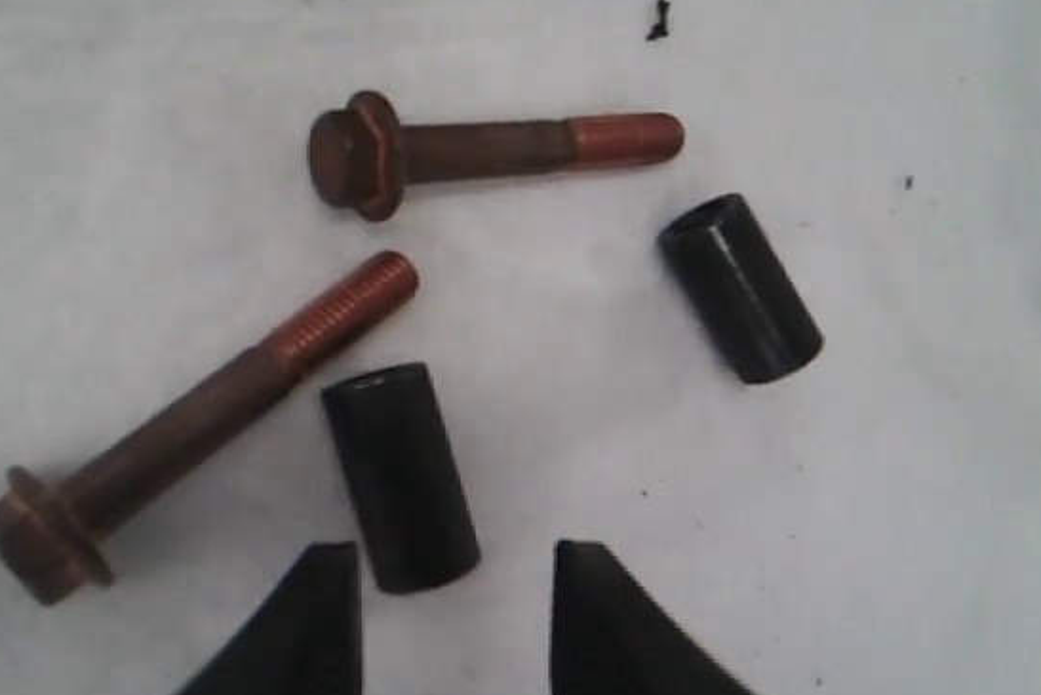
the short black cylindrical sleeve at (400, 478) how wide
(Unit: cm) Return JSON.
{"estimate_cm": 2}
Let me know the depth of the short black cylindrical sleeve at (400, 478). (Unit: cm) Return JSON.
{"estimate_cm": 14}
